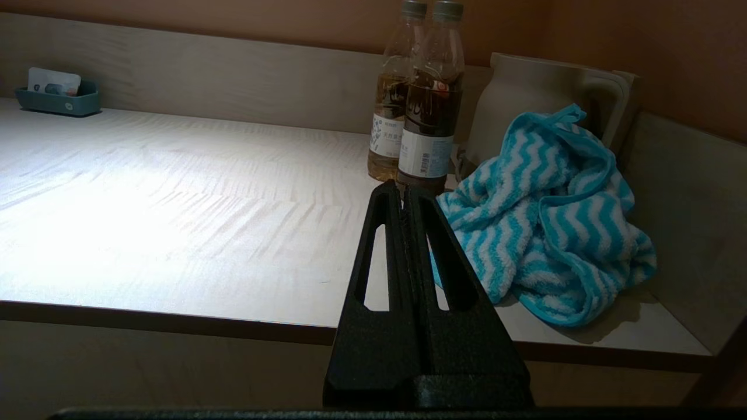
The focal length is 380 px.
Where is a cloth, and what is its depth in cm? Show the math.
Location: (548, 215)
Opposite edges: (503, 138), (599, 316)
Size in pixels = √((599 - 503)² + (316 - 138)²) = 202 px
Physical size ≈ 19.2 cm
Depth = focal length × physical size / size in pixels = 380 × 19.2 / 202 = 36.1 cm
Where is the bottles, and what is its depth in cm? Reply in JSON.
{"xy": [429, 110], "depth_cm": 43.8}
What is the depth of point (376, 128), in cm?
53.4
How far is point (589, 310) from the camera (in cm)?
29.6
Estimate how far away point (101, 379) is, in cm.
31.1
